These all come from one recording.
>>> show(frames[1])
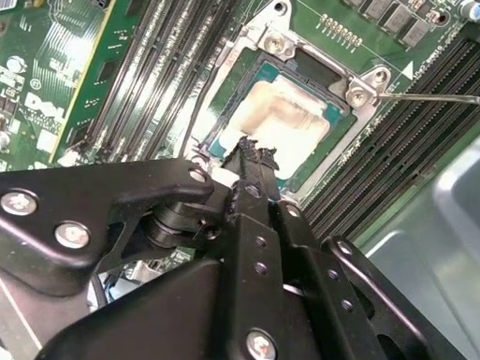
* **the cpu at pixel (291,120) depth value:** 176 mm
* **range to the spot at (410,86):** 177 mm
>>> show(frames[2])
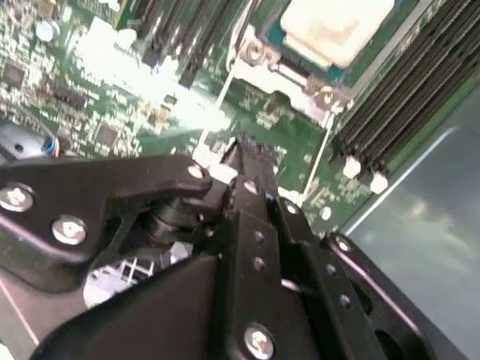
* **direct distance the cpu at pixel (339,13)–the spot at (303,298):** 143 mm
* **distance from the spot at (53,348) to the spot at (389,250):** 192 mm
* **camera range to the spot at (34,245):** 61 mm
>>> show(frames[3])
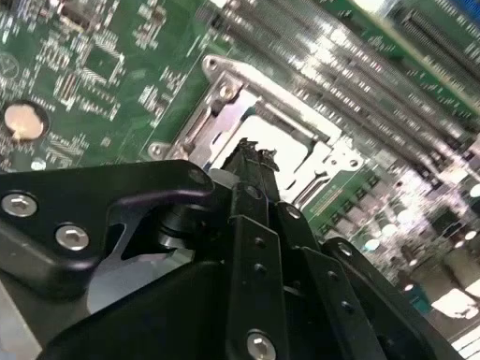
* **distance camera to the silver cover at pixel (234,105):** 184 mm
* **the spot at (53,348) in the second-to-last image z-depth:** 52 mm
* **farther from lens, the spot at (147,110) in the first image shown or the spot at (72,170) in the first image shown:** the spot at (147,110) in the first image shown
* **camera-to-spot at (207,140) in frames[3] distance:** 194 mm
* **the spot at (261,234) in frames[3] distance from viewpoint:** 96 mm
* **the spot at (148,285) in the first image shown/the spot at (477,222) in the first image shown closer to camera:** the spot at (148,285) in the first image shown
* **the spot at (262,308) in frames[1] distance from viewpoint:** 70 mm
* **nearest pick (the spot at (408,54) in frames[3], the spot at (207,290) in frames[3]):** the spot at (207,290) in frames[3]
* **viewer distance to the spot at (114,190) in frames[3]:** 86 mm
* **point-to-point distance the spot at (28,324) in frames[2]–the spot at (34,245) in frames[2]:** 13 mm
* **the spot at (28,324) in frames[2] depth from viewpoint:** 58 mm
